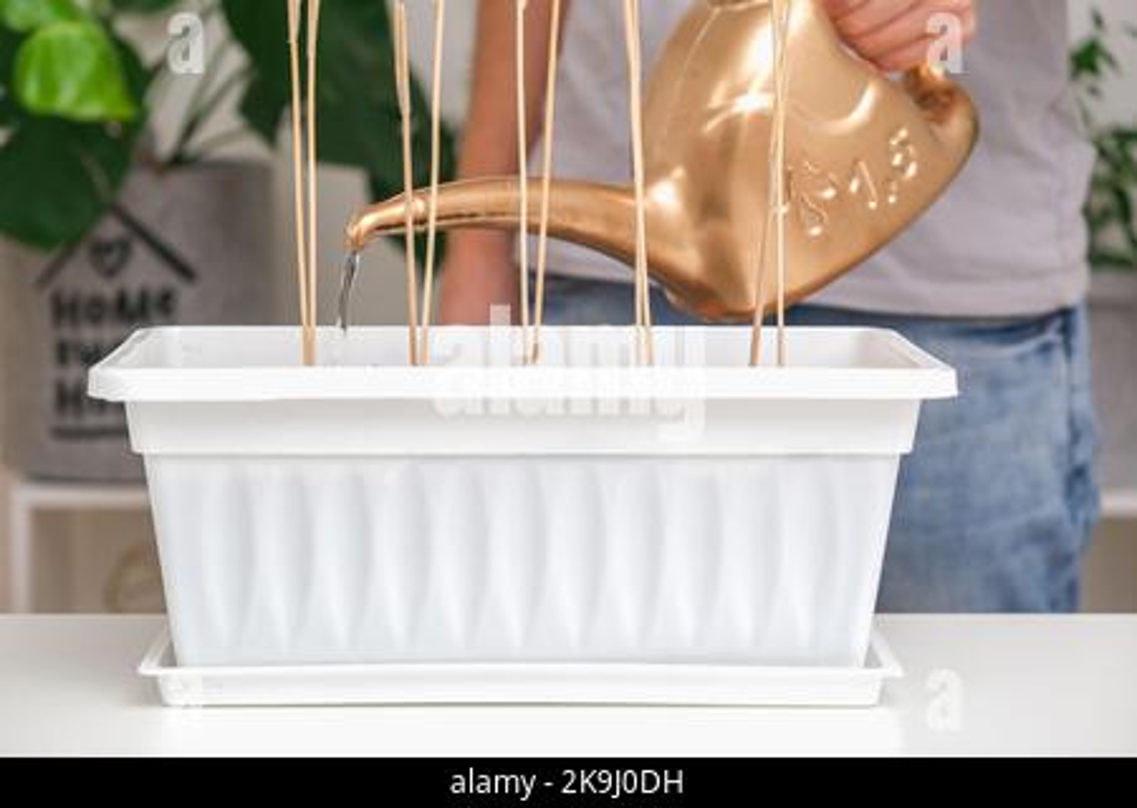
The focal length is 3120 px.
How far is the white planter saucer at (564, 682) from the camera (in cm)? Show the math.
Opposite edges: (137, 668), (901, 668)
Real size ≈ 33.4 cm
Size in pixels = 901 - 137 = 764 px
Distance from the camera = focal length · real size / size in pixels = 3120 · 33.4 / 764 = 136.4 cm
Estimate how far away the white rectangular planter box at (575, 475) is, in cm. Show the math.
Opposite edges: (86, 389), (955, 389)
Real size ≈ 37.8 cm
Size in pixels = 955 - 86 = 869 px
Distance from the camera = focal length · real size / size in pixels = 3120 · 37.8 / 869 = 135.7 cm
